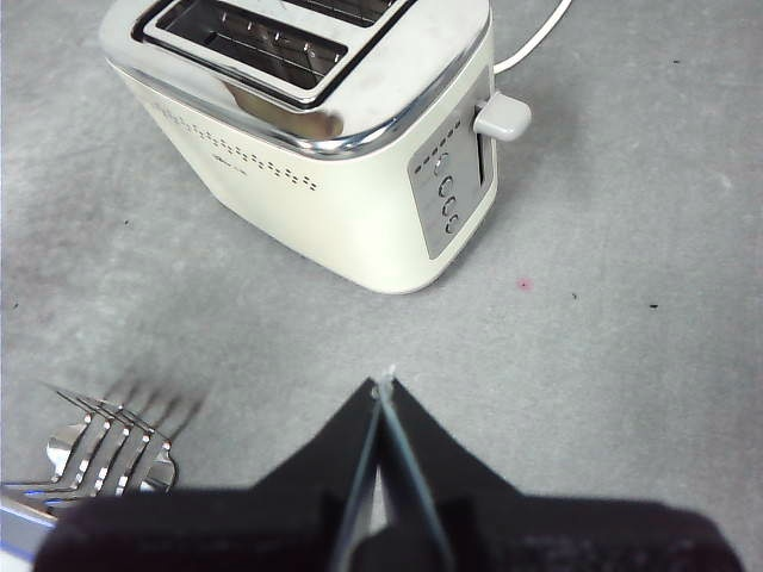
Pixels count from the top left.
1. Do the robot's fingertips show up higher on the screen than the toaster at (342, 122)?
no
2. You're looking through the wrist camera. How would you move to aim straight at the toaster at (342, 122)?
left 1.0 inches; up 2.0 inches
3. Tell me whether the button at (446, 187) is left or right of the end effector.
right
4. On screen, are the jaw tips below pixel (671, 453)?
no
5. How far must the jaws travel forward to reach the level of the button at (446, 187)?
8.9 inches
